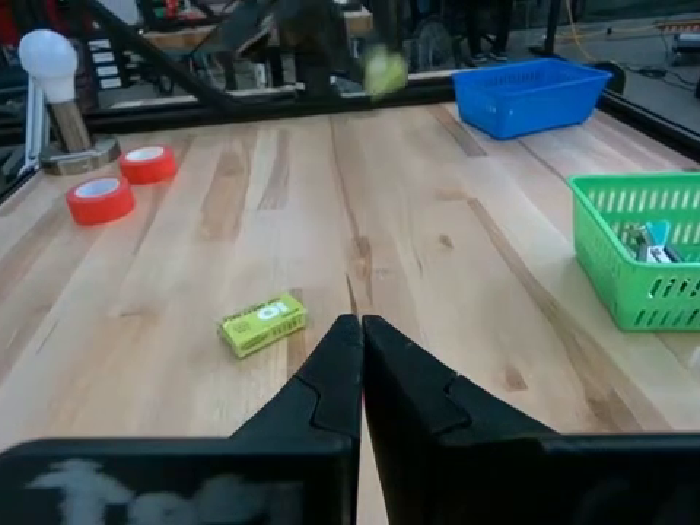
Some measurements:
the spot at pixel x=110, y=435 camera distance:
245 mm.
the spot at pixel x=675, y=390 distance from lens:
256 mm.
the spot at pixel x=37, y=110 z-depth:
553 mm.
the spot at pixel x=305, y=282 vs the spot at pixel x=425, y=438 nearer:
The spot at pixel x=425, y=438.
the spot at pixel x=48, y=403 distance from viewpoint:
263 mm.
